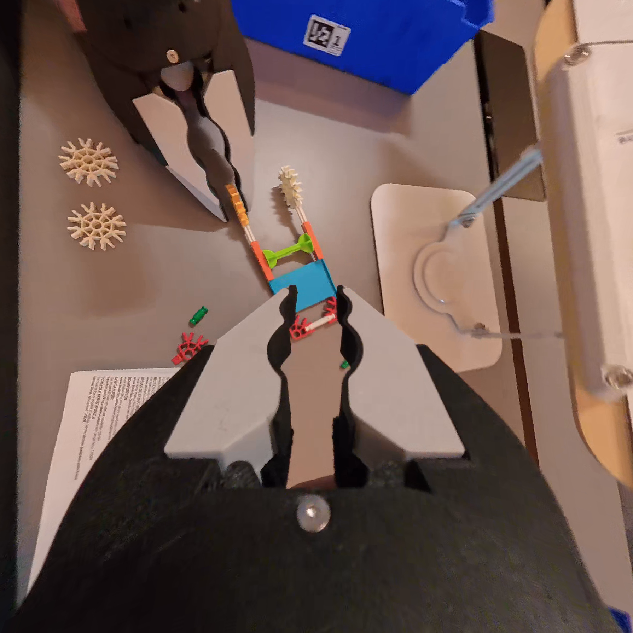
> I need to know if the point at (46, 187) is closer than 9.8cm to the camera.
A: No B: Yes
A
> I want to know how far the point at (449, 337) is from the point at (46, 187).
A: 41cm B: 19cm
A
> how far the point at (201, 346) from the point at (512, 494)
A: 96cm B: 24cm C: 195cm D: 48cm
B
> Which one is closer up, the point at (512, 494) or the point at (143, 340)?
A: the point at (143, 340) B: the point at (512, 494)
B
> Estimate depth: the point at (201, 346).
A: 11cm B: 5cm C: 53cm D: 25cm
D
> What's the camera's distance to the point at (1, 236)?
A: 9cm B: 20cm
B
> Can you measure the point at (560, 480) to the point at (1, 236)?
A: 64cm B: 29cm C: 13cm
A
